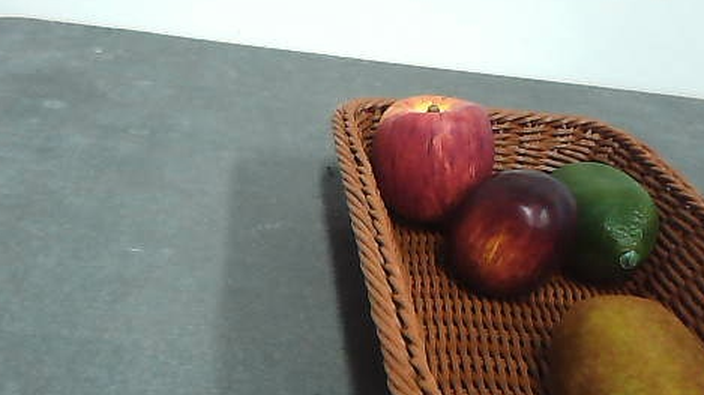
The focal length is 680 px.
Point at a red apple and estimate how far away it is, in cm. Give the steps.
Position in the image: (431, 156)
Opposite edges: (433, 96), (433, 223)
Span in the image = 223 - 96 = 127 px
Actual span: about 7.3 cm
Depth = focal length * actual span / span in the image = 680 * 7.3 / 127 = 39.1 cm
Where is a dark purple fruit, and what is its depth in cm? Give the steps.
Position in the image: (512, 232)
Opposite edges: (456, 272), (568, 188)
Span in the image = sqrt((568 - 456)^2 + (272 - 188)^2) = 140 px
Actual span: about 6.8 cm
Depth = focal length * actual span / span in the image = 680 * 6.8 / 140 = 33.0 cm
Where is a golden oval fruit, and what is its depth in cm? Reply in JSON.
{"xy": [632, 371], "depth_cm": 26.0}
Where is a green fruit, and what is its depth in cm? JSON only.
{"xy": [607, 218], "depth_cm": 35.1}
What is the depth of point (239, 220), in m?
0.407
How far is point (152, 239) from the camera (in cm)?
37.8
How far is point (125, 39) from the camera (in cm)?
67.1
